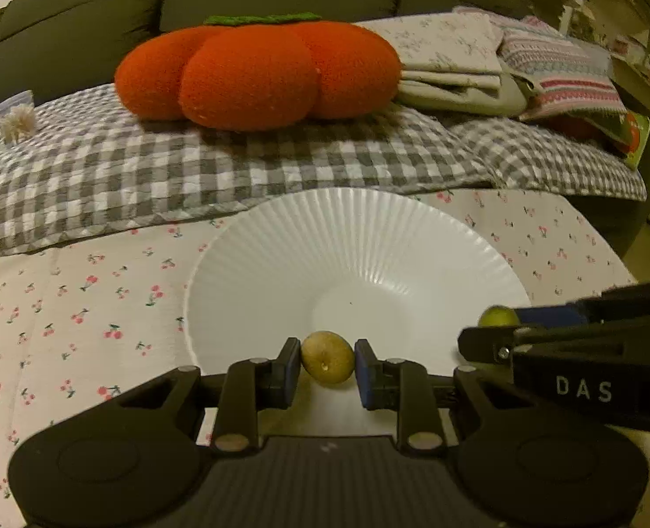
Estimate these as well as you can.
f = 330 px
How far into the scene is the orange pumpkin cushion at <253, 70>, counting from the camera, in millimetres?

247

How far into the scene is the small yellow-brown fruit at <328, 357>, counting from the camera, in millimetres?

144

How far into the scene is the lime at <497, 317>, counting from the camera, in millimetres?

158

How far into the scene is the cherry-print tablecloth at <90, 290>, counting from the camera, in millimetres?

221

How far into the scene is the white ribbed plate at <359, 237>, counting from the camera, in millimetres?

255

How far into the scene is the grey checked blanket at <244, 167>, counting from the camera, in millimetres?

296

